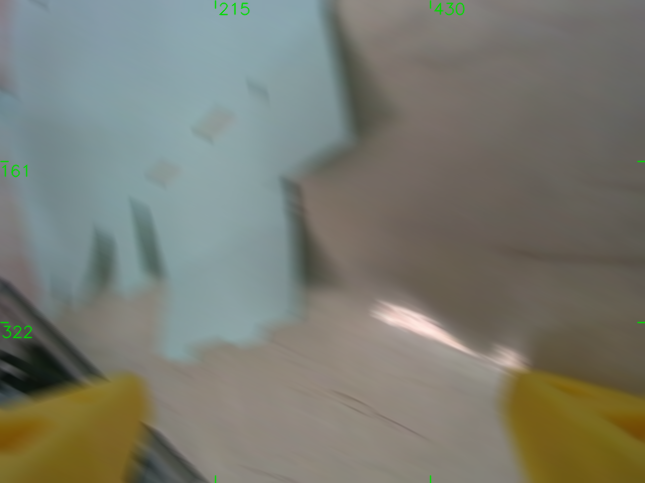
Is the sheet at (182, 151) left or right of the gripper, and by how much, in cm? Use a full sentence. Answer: The arm's lateral step to align the jaws with the sheet at (182, 151) is 6.3 centimetres to the left.
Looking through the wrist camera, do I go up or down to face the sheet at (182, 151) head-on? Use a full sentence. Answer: To aim directly at the sheet at (182, 151), the end effector must shift, in its own camera frame, up.
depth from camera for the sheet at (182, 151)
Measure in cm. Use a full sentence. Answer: The range from the camera to the sheet at (182, 151) is 17.8 centimetres.
